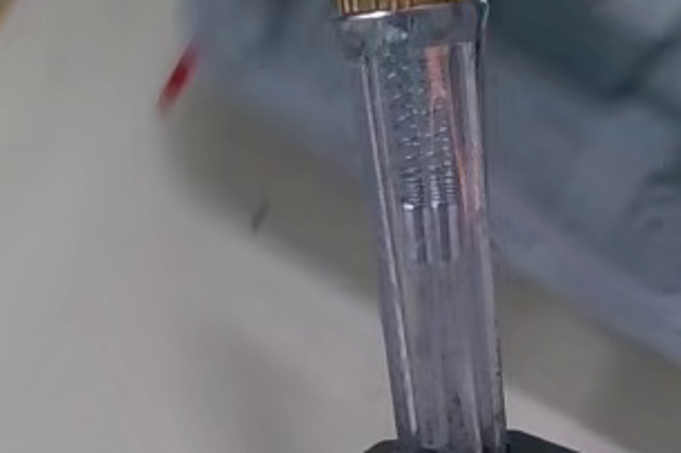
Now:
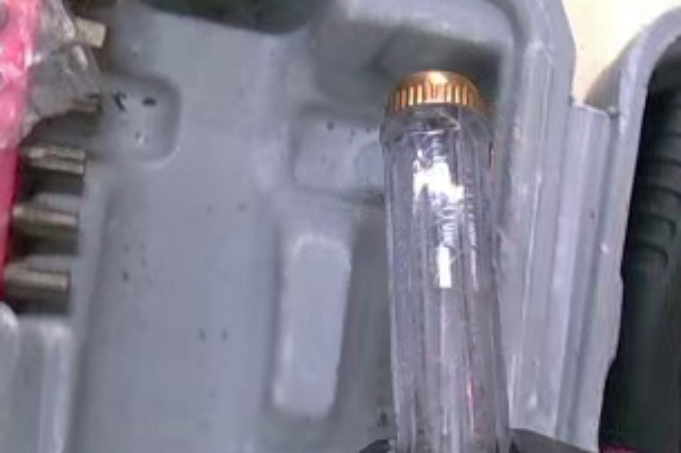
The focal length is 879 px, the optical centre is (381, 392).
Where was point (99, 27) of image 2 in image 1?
out of view
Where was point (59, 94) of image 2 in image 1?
out of view
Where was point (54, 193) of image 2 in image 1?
out of view
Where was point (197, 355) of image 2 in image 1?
out of view
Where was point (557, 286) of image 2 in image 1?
out of view
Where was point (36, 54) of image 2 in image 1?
out of view
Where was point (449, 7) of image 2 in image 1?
out of view
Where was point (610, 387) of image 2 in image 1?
out of view
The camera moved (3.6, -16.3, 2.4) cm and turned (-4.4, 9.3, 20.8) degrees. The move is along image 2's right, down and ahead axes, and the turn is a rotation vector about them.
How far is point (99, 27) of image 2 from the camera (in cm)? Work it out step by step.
In image 1: out of view, so can't triangulate
Depth ≈ 11.1 cm
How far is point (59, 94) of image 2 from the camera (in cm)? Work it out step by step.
In image 1: out of view, so can't triangulate
Depth ≈ 10.9 cm
